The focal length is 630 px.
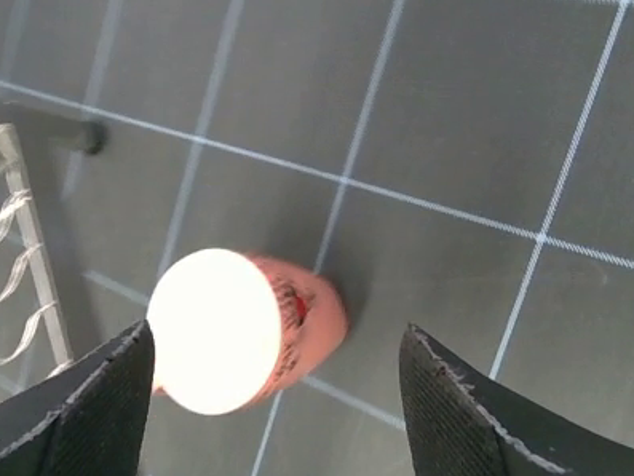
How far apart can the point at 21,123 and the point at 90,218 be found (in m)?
0.083

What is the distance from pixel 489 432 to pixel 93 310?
377 mm

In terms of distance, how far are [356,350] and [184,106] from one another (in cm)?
18.8

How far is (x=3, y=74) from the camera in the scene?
1.576ft

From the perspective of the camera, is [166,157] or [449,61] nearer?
[449,61]

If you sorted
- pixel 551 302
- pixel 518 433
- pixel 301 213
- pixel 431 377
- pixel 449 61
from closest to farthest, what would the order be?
1. pixel 518 433
2. pixel 431 377
3. pixel 551 302
4. pixel 449 61
5. pixel 301 213

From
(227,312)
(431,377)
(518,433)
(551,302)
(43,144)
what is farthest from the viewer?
(43,144)

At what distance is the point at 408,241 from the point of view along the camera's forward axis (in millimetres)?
319

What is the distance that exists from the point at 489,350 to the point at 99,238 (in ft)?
0.876

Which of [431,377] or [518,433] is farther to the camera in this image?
[431,377]

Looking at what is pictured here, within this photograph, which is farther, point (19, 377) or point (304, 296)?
point (19, 377)

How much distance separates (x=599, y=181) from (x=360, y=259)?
0.390 feet

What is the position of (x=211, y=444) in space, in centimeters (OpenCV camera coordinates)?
(-6.3, 12.4, 36.7)

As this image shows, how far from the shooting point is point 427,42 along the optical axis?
12.61 inches

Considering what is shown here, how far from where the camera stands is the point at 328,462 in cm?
33.1

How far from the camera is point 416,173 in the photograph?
0.319 metres

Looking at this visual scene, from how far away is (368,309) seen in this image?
1.072 ft

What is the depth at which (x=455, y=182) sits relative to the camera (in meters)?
0.309

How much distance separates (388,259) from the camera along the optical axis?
32.3 cm

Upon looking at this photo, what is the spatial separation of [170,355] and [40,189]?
15.7 centimetres

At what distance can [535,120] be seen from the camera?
0.963 feet

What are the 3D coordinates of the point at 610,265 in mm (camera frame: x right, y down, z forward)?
(127, 12, 275)

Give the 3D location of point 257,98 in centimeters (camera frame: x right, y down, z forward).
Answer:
(-3.5, -8.1, 36.7)
